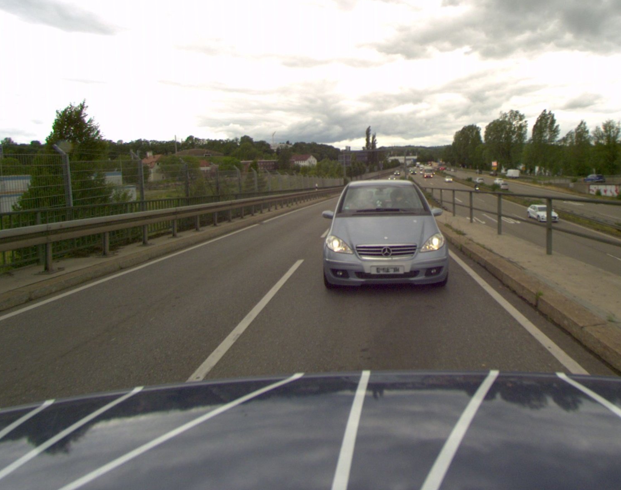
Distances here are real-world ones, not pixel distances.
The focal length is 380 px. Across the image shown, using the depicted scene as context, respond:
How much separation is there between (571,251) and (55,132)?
27.4 metres

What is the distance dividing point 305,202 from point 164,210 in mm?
17814

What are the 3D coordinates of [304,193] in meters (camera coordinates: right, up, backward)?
(-0.32, 3.80, -27.75)

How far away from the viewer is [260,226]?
15330 millimetres

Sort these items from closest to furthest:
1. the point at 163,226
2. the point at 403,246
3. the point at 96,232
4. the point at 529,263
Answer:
1. the point at 403,246
2. the point at 529,263
3. the point at 96,232
4. the point at 163,226

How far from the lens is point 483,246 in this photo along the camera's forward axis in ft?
25.8

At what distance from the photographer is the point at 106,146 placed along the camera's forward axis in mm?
12388

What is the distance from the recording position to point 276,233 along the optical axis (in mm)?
13096

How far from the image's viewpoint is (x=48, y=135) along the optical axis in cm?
1148

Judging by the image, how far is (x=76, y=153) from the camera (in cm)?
1185

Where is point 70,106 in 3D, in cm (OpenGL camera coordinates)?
(-666, 397, -1129)

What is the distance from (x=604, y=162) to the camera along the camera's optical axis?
228 ft

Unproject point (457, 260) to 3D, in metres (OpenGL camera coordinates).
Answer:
(2.98, -0.31, -7.41)

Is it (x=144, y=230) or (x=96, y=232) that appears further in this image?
(x=144, y=230)

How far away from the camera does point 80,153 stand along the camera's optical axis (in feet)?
39.0

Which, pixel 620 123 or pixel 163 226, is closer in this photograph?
pixel 163 226

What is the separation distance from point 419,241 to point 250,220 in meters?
11.9

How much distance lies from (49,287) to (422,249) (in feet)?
18.9

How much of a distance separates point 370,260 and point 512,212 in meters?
41.6

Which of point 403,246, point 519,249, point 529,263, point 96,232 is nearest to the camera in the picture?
point 403,246

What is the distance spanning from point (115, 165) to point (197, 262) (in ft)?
11.8

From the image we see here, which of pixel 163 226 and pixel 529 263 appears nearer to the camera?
pixel 529 263

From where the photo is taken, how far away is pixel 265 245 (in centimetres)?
1061
